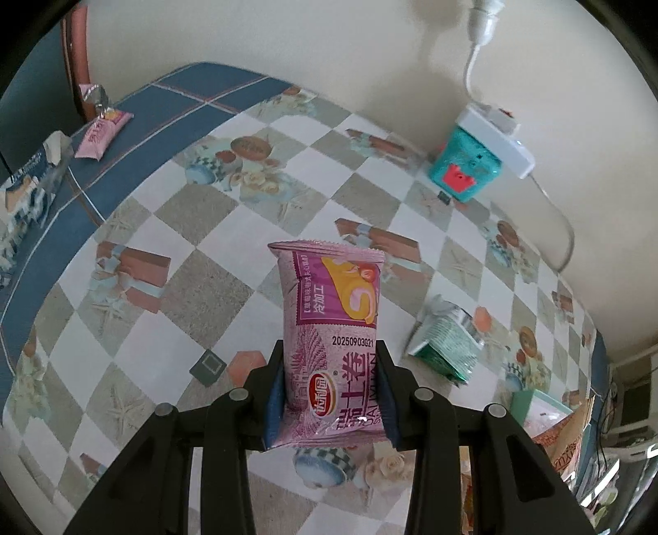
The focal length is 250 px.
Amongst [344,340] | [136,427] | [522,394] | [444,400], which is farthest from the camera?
[522,394]

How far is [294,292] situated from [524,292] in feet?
1.155

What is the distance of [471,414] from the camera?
69 millimetres

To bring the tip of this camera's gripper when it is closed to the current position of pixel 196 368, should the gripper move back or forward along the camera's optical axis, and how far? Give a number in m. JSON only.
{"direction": "forward", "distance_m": 0.031}

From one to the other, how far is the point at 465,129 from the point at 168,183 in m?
0.352

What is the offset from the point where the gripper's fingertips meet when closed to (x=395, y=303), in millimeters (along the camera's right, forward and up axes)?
(62, 93, 16)

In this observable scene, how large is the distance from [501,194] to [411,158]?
0.168 metres

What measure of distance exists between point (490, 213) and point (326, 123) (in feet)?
0.932

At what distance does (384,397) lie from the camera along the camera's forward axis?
87mm

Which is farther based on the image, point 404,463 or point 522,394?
point 522,394

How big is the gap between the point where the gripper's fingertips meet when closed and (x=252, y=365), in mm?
75

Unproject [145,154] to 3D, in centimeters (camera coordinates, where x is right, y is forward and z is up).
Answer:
(-22.3, 21.9, 15.8)

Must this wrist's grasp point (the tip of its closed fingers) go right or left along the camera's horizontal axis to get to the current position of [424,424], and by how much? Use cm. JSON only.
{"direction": "right", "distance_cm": 3.1}

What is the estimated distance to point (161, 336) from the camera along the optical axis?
0.532ft

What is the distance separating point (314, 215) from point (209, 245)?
4.02 inches

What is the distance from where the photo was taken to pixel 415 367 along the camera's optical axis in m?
0.205

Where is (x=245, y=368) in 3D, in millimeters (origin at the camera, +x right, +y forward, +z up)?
(-61, 172, -63)

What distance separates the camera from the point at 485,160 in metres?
0.243

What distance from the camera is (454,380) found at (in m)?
0.196

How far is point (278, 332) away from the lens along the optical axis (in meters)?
0.189

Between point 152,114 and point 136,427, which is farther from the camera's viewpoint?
point 152,114

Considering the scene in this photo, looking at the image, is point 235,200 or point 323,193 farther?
point 323,193

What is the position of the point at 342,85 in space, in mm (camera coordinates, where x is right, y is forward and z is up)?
(23, 316, 319)

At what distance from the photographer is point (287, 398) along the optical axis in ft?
0.310

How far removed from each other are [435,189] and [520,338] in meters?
0.233

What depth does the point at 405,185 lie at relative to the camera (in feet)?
0.963

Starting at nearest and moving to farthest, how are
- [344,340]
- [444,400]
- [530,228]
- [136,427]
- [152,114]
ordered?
[444,400] → [344,340] → [136,427] → [152,114] → [530,228]
